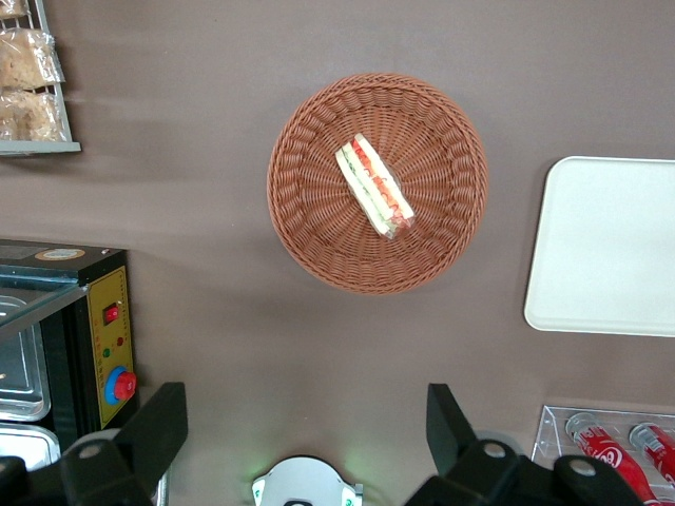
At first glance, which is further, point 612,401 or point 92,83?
point 612,401

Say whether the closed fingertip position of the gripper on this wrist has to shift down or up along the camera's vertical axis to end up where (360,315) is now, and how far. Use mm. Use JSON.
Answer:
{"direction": "down", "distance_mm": 39}

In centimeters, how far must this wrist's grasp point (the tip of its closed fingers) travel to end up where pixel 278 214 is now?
42.0

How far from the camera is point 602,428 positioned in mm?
662

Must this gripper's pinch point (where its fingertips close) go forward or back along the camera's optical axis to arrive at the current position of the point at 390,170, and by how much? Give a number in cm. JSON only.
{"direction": "forward", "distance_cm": 40.0}

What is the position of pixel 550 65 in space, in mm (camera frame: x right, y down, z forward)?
(281, -258, 544)

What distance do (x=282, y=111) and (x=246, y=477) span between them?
64.4 centimetres

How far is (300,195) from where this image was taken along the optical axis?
0.59m

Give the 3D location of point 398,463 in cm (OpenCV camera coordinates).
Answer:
(10.3, 36.6, 72.8)

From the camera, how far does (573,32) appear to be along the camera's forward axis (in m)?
0.53

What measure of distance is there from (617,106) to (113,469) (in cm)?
67.9

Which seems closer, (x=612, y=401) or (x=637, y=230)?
(x=637, y=230)

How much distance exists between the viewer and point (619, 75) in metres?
0.54

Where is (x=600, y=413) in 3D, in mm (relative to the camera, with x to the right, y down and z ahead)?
(435, 259, 679)

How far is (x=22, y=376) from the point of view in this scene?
59.3cm

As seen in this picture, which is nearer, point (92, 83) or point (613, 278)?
point (92, 83)

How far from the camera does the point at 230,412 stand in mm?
716

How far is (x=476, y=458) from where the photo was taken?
0.333 ft

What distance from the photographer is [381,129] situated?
565mm

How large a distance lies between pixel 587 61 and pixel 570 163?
0.436 feet

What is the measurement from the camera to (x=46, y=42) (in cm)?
53.2

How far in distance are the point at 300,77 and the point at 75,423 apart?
585mm

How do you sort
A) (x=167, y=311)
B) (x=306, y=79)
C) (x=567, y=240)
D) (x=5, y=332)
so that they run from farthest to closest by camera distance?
(x=167, y=311) > (x=567, y=240) > (x=306, y=79) > (x=5, y=332)

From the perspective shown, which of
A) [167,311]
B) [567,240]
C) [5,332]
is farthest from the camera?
[167,311]

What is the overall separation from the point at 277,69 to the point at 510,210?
0.39 m

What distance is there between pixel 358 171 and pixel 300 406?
42.0 cm

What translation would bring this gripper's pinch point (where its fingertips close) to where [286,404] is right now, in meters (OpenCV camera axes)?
(-0.081, 0.200, 0.543)
